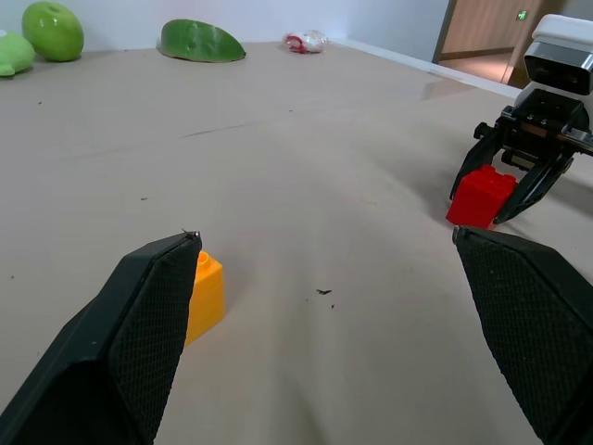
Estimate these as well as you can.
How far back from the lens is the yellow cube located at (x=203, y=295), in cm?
16.9cm.
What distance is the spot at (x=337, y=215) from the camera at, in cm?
27.5cm.
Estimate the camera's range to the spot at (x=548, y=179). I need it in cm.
25.8cm.
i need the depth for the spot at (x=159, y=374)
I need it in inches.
2.8in.
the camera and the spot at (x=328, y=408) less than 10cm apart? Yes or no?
No.
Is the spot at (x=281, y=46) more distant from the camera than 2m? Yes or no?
No.
